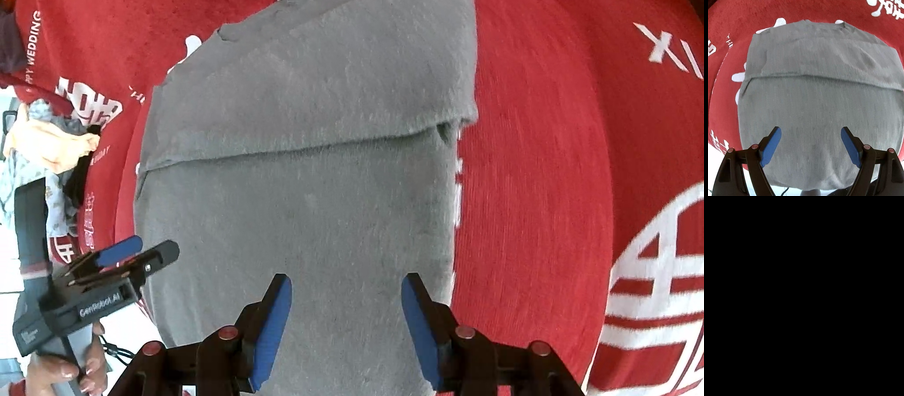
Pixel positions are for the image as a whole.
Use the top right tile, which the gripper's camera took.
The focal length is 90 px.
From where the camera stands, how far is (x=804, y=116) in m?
0.150

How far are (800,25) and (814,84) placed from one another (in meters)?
0.191

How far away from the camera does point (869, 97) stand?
149mm

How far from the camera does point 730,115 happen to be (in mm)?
179

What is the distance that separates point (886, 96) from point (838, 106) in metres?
0.123

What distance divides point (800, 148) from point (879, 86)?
0.651 ft

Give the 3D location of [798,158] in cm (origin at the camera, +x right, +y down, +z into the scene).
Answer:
(-1.4, 10.2, 13.3)

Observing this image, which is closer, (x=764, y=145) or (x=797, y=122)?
(x=764, y=145)

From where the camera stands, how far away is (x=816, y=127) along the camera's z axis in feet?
0.472

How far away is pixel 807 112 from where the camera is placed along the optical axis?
151 millimetres

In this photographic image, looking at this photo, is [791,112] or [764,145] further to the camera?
[791,112]

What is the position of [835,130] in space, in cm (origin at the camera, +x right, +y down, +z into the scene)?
(4.9, 5.4, 14.0)

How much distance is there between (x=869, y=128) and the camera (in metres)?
0.135

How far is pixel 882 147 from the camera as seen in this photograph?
123 millimetres

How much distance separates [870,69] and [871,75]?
0.013 meters

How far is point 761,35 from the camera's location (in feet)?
0.701

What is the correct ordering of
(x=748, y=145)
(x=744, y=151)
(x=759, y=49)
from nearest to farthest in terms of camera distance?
(x=744, y=151)
(x=748, y=145)
(x=759, y=49)
